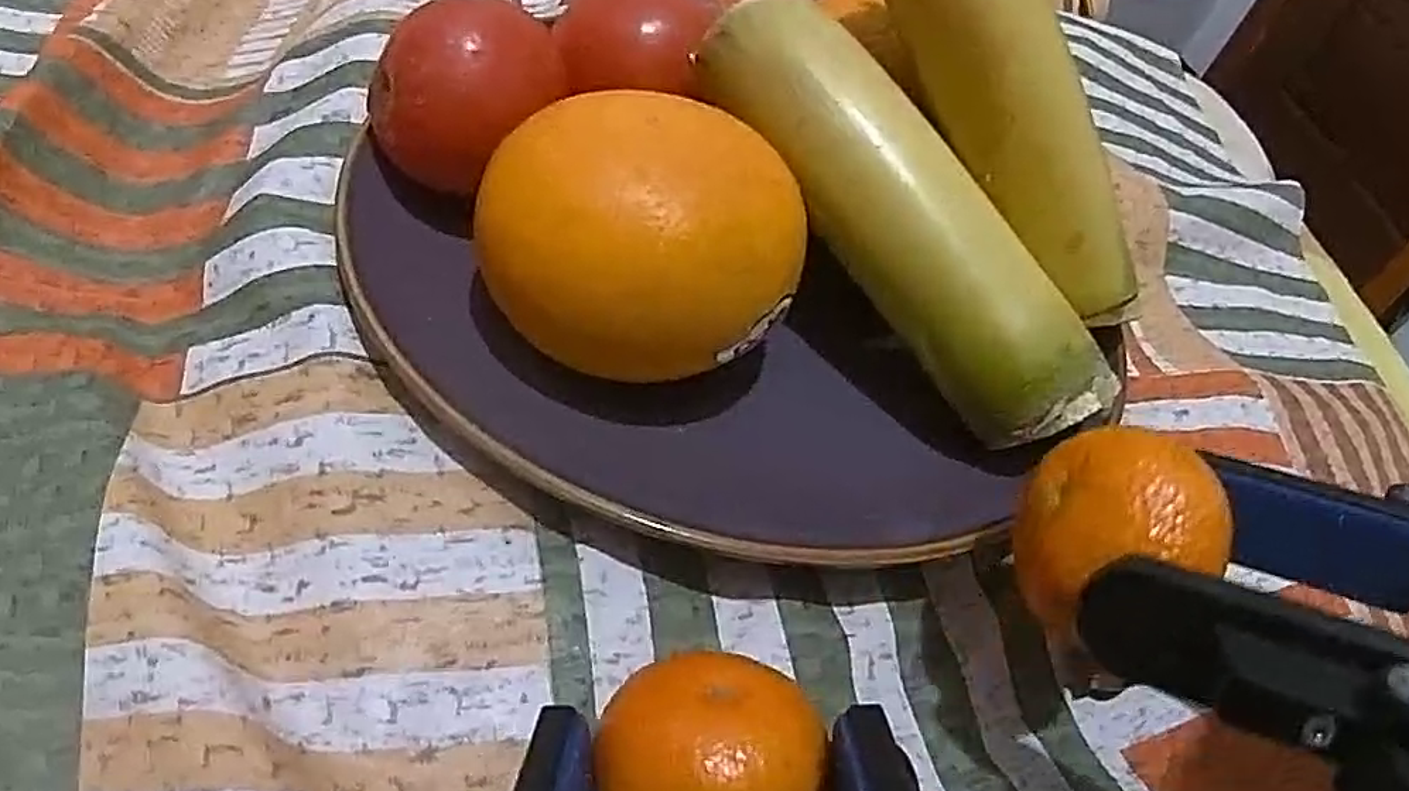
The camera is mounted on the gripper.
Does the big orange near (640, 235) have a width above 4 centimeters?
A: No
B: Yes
B
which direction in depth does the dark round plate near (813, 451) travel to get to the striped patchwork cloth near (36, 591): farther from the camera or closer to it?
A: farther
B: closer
B
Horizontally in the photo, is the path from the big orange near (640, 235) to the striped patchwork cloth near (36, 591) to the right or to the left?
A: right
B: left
B
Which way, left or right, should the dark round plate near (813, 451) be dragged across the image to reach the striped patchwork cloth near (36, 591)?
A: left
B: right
A
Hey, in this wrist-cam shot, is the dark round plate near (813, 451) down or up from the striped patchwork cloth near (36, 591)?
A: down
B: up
B
